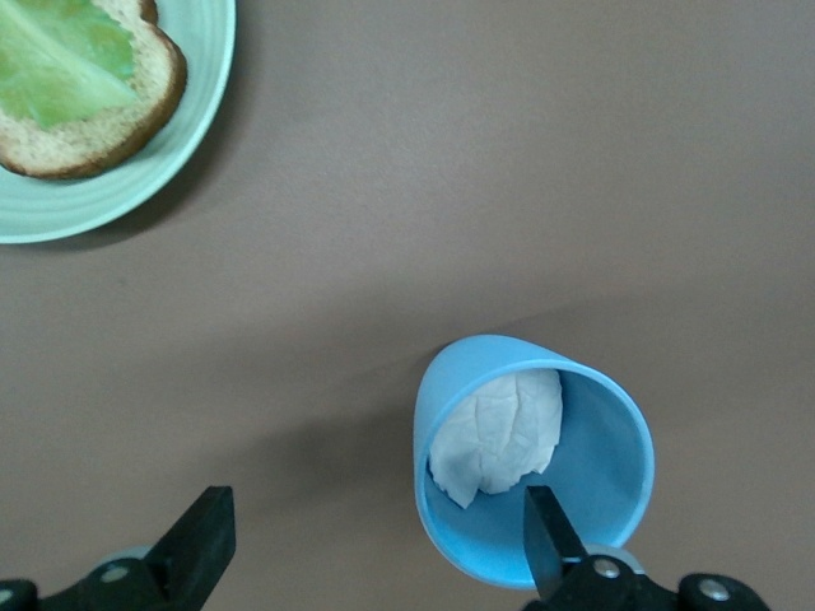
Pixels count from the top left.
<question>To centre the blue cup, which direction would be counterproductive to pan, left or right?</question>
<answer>left</answer>
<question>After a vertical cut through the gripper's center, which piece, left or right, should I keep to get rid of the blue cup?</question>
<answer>left</answer>
